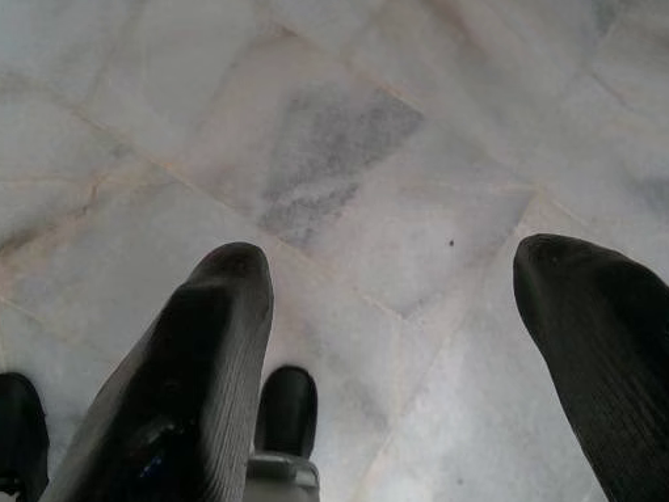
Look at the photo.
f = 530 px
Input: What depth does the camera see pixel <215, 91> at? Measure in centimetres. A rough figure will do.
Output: ~70 cm
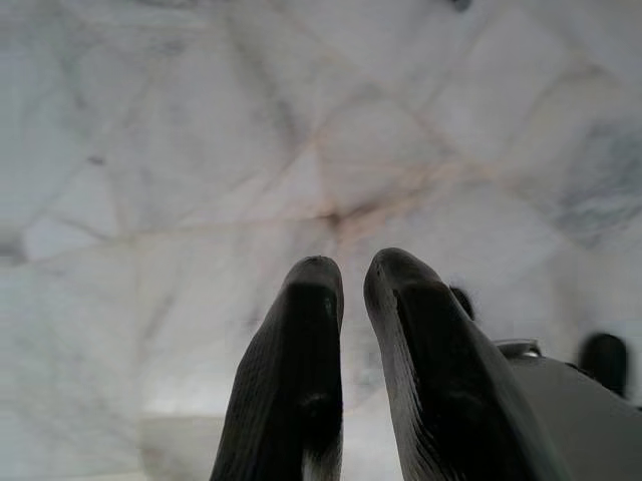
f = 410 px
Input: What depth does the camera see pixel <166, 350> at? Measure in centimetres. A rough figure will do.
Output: ~72 cm
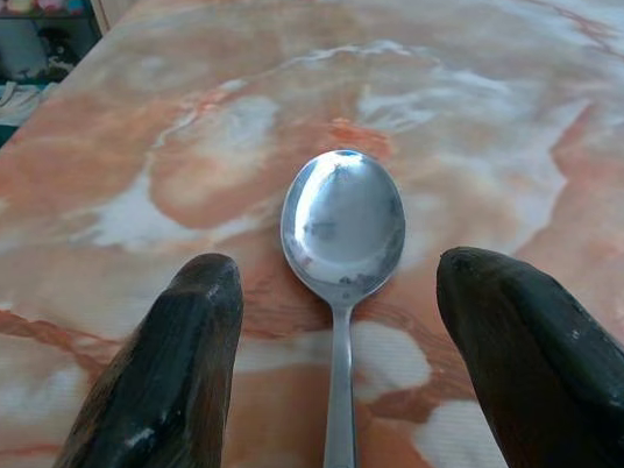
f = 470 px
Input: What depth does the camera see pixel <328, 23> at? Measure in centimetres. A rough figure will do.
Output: ~31 cm
